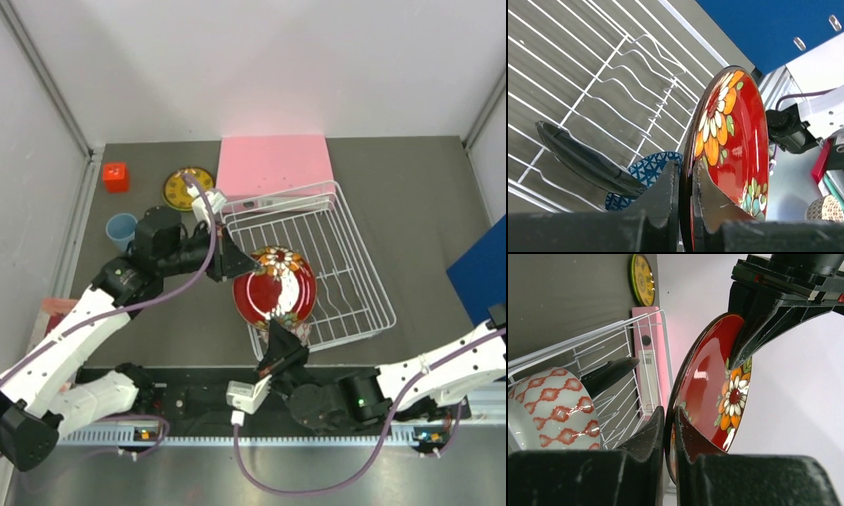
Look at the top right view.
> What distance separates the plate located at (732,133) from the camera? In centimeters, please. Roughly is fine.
Close to 20 centimeters.
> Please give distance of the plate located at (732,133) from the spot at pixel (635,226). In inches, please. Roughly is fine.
About 7 inches, straight-line.
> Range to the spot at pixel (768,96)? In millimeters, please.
The camera is 687 millimeters from the spot at pixel (768,96).
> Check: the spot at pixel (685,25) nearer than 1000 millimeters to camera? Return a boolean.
true
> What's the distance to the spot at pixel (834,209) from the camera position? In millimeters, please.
I'd say 629 millimeters.
